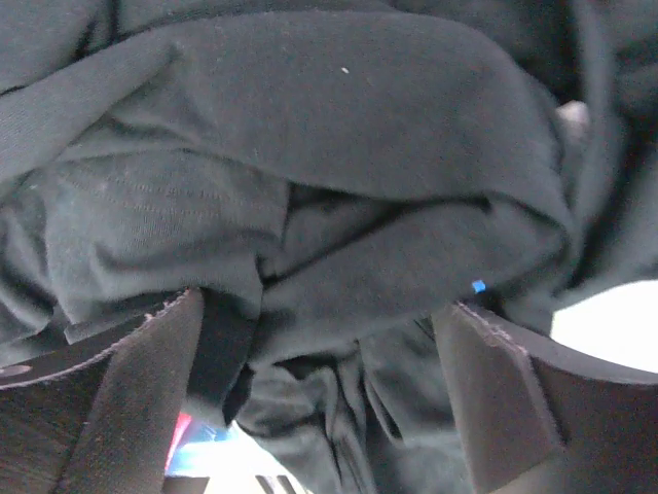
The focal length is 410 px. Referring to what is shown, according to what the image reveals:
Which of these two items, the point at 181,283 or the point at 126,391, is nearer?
the point at 126,391

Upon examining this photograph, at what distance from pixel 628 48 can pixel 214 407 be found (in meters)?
0.16

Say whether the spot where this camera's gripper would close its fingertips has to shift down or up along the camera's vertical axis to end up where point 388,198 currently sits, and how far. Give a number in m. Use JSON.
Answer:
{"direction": "up", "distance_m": 0.032}

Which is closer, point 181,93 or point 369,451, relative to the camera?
point 181,93

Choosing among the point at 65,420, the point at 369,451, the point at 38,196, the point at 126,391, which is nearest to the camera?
the point at 65,420

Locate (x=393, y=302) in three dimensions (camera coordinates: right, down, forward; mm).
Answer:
(19, 16, 119)

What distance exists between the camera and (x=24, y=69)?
108 mm

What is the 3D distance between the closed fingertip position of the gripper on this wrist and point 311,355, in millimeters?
24

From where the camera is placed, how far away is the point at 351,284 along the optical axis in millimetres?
121

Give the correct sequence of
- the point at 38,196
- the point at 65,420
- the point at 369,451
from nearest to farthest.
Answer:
the point at 65,420
the point at 38,196
the point at 369,451

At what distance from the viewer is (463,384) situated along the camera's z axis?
116 millimetres

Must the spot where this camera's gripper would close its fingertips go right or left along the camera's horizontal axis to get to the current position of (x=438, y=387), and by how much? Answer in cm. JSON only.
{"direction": "right", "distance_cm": 4.3}

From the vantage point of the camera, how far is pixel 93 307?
0.13 meters

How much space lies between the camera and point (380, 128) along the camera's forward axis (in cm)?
10.4

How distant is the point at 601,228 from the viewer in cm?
12.3

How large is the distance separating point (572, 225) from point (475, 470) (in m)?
0.07

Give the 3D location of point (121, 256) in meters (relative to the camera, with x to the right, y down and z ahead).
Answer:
(-0.064, 0.002, 0.124)

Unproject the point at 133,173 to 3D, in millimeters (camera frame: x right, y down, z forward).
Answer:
(-58, -22, 118)

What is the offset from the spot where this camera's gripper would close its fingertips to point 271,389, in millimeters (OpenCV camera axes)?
(-20, 37, 10)

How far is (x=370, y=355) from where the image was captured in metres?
0.15

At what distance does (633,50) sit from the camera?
112 mm

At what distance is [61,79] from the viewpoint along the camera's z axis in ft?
0.35

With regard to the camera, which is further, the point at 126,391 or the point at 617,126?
the point at 617,126

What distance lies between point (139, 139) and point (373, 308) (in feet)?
0.27

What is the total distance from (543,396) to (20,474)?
0.292ft
